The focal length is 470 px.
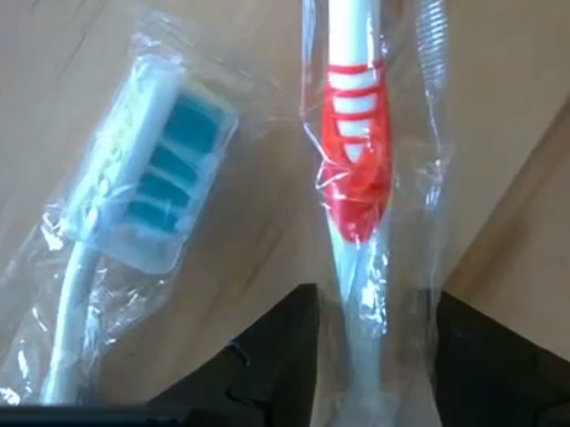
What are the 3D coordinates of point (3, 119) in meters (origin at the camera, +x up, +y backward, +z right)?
(0.018, -0.098, -0.055)

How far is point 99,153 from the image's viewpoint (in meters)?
0.09

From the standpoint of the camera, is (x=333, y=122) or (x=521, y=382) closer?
(x=521, y=382)

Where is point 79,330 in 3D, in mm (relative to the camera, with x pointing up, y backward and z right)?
(-24, -100, -42)

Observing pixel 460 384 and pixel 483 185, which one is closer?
pixel 460 384

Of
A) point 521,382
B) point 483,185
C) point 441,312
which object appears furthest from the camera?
point 483,185

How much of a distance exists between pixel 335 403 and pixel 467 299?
41 millimetres

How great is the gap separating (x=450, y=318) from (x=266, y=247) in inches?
1.67

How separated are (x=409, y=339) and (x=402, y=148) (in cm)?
4.2

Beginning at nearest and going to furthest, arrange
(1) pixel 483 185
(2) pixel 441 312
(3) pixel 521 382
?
(3) pixel 521 382
(2) pixel 441 312
(1) pixel 483 185

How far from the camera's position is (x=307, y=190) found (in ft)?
0.34

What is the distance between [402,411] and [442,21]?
0.09 metres

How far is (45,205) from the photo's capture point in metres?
0.10

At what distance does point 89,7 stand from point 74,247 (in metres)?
0.05

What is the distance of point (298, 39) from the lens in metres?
0.10

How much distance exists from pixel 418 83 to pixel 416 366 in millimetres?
63

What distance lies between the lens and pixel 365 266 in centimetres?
9.3

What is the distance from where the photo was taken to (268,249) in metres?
0.10

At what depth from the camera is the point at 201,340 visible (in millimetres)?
107

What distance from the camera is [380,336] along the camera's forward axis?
9.7 cm

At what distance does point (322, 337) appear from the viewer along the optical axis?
0.10m

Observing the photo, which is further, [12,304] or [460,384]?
[12,304]

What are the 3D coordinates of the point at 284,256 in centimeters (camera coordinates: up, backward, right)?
(-1.0, -10.6, 0.0)
